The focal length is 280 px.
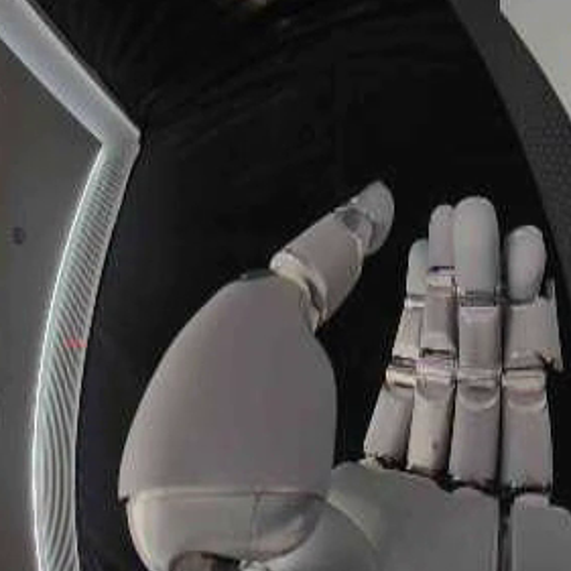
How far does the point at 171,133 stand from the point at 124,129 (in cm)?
33.0

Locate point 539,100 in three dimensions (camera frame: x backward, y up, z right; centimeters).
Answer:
(-19.7, 18.2, 27.6)

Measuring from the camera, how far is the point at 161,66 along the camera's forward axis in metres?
1.214

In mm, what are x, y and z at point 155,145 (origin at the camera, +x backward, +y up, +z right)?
(-1478, 645, -780)

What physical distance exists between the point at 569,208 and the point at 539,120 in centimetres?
10.0

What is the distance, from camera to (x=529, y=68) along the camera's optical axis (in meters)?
0.199

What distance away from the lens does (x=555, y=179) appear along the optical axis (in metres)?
0.197

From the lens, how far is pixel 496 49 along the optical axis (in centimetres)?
27.6

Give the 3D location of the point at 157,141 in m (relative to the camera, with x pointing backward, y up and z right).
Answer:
(-1.478, 0.664, -0.770)

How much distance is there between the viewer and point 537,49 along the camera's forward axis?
0.557 feet

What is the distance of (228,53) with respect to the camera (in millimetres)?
1212

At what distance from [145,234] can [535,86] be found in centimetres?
135.3

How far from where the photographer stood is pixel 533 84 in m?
0.200

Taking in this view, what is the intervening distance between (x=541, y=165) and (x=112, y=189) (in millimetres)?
1793

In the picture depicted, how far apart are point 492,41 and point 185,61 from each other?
4.570ft

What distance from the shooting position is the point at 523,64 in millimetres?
211

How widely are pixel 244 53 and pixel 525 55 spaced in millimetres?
1322

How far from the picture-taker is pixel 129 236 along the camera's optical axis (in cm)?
130.9
